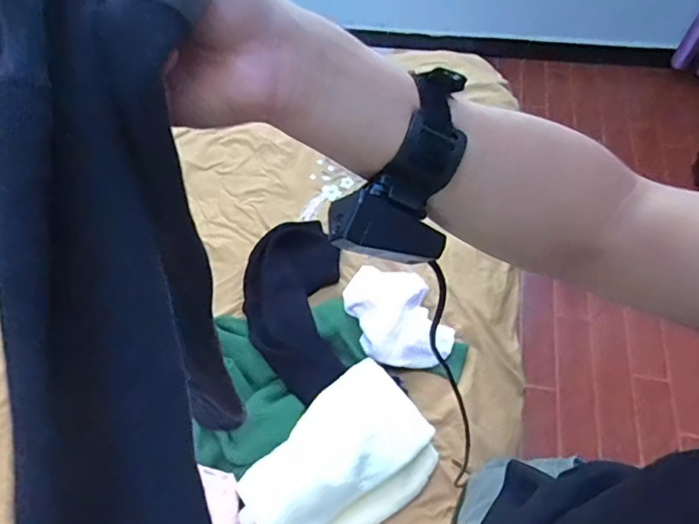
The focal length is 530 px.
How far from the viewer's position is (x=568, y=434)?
1.467 metres

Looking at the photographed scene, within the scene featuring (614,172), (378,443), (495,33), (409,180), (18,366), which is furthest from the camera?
(495,33)

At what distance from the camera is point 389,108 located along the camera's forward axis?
0.942 ft

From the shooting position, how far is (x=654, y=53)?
2047 mm

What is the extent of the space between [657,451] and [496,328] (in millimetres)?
704

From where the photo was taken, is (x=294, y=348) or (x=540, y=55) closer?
(x=294, y=348)

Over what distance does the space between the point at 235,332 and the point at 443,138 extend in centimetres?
80.6

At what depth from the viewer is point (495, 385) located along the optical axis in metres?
0.995

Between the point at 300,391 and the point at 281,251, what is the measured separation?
29.7 cm

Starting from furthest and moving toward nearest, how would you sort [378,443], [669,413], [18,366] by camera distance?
1. [669,413]
2. [378,443]
3. [18,366]

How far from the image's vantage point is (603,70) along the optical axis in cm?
211.5

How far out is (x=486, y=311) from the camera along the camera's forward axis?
104.9 cm

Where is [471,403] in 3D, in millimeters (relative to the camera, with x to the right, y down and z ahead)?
(217, 254, 961)

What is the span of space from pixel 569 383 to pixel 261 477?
946 mm

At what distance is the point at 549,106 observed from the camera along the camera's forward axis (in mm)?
2275

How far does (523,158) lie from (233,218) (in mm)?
934

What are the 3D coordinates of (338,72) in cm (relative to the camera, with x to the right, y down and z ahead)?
(-0.6, -9.7, 27.0)

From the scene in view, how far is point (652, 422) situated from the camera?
140.3 centimetres

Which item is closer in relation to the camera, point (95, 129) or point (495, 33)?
point (95, 129)

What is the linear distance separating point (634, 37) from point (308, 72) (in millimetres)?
2075

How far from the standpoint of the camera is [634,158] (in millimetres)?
2564

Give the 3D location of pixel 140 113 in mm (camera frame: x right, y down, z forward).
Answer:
(-92, -65, 225)

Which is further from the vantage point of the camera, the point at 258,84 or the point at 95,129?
the point at 258,84
